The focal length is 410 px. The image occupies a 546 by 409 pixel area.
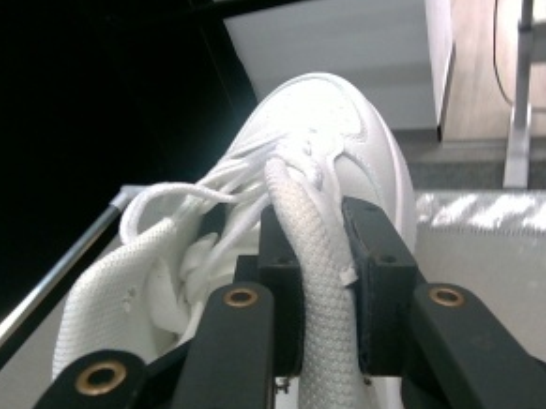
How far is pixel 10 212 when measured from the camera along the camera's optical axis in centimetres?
103.2

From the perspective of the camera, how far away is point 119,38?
119.6 centimetres

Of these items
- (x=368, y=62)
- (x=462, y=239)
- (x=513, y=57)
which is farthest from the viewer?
(x=513, y=57)

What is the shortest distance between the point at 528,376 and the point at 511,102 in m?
1.900

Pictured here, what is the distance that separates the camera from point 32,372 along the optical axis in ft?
0.810

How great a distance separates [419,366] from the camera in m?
0.068

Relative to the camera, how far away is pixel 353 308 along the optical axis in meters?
0.082

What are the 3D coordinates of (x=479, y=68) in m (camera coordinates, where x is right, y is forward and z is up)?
(0.978, 1.900, 0.645)

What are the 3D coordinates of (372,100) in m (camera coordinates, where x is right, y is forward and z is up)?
(0.387, 1.578, 0.405)

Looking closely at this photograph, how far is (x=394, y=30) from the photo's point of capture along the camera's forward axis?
1.373 meters

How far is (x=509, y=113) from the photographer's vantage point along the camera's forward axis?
1.594m

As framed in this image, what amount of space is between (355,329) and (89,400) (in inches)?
1.92

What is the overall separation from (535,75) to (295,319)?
2.052 metres

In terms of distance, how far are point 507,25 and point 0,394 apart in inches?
100.38

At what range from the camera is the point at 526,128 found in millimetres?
1438

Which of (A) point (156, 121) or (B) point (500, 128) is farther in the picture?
(B) point (500, 128)

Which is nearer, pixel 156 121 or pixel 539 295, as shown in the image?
pixel 539 295

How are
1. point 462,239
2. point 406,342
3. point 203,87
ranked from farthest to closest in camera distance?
point 203,87
point 462,239
point 406,342

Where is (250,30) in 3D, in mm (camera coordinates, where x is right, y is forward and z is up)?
(-85, 1571, 667)

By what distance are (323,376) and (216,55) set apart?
1.248m

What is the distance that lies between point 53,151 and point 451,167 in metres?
1.307

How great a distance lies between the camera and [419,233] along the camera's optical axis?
226mm

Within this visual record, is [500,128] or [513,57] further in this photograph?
[513,57]
